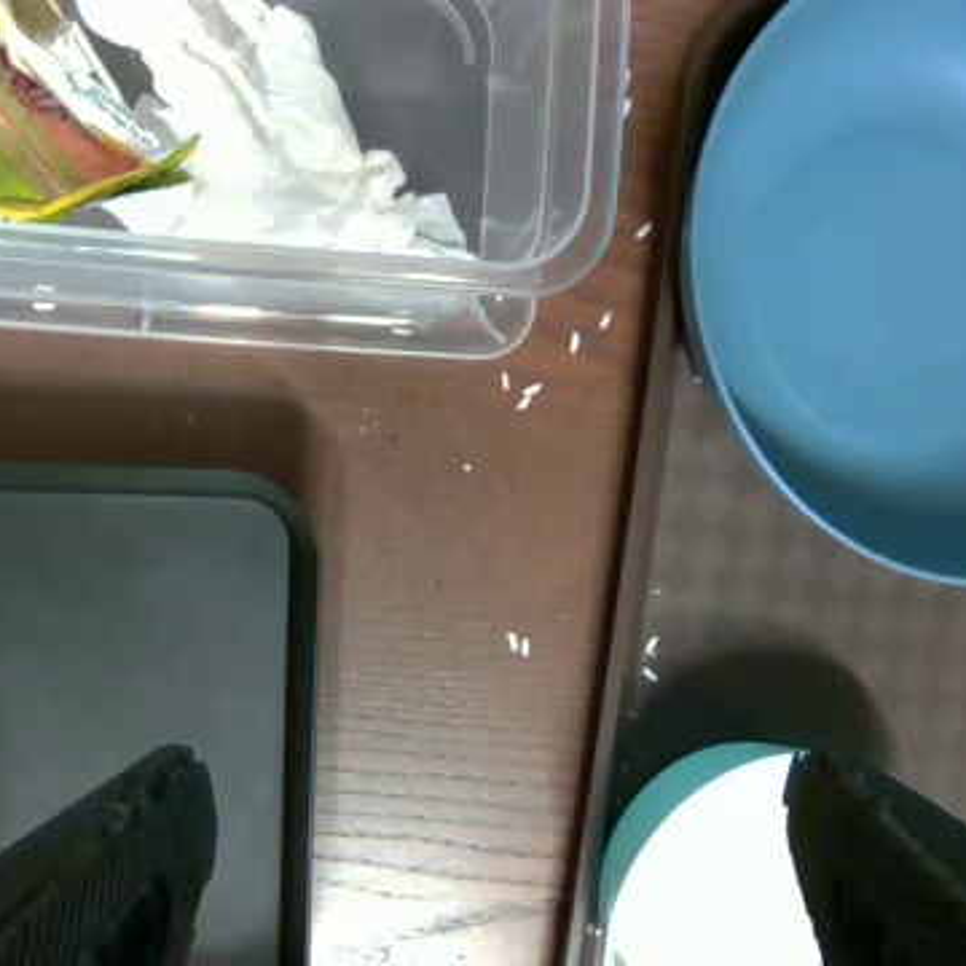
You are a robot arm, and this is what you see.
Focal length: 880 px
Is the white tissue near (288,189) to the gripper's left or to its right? Left
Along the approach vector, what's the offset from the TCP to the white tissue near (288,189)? Approx. 16.2 centimeters
